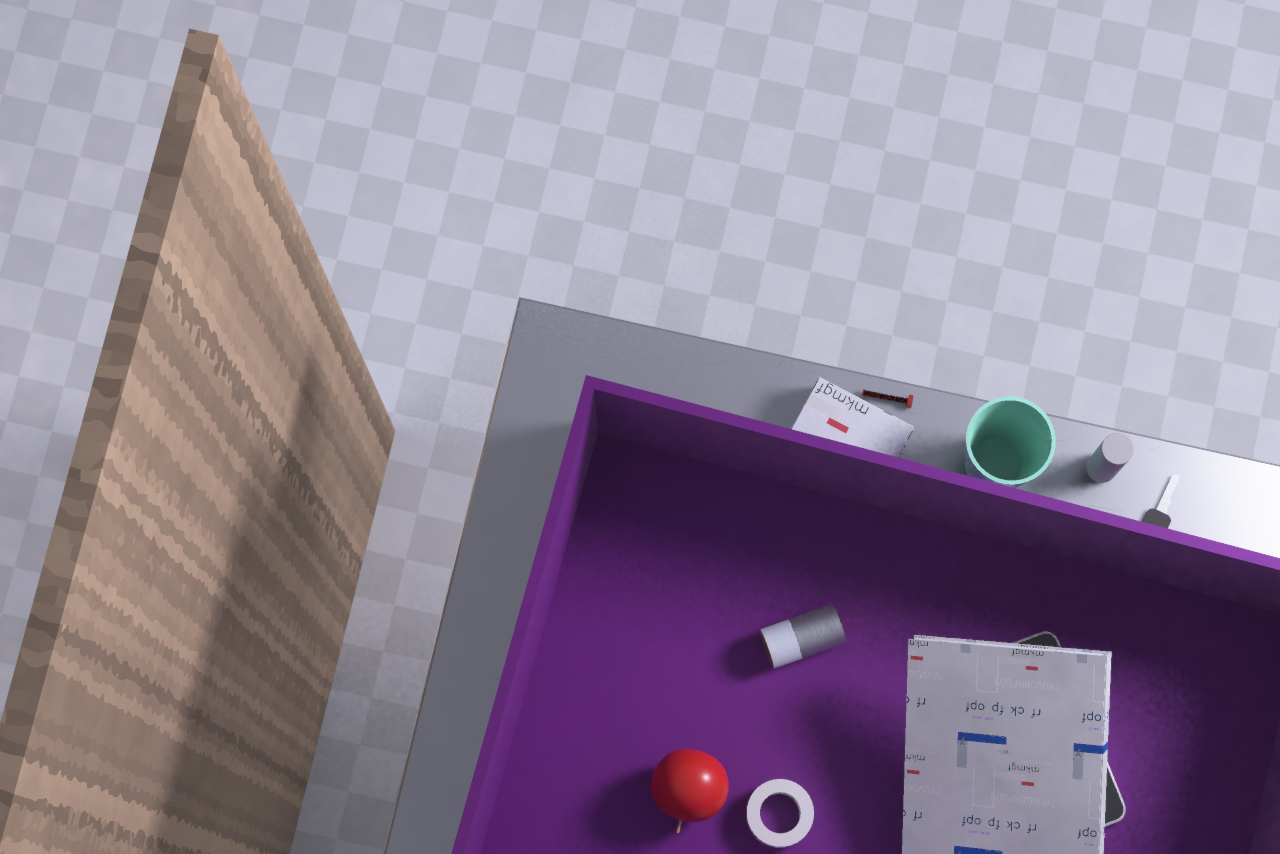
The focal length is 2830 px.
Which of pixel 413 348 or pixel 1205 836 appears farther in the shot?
pixel 413 348

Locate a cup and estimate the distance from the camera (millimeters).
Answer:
(1009, 442), 2286 millimeters

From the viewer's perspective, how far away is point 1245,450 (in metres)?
3.10

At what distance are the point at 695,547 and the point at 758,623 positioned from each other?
79 millimetres

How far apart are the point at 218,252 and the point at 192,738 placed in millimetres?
496

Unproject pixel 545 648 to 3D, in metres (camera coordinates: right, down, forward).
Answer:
(-0.075, 0.176, 2.255)

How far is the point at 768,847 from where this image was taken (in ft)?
7.29

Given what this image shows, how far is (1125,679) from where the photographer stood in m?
2.25

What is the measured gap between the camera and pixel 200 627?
222.9 cm

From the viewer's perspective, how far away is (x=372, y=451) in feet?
9.74

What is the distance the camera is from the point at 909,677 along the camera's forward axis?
7.123 ft

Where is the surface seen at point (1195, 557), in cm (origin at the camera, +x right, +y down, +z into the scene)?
(41.9, 9.8, 213.5)

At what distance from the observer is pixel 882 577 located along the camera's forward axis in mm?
2266

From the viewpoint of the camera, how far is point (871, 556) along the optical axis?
226.9cm

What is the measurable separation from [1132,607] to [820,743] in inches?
10.74

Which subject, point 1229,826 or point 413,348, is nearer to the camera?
point 1229,826

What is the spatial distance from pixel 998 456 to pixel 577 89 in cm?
105.5
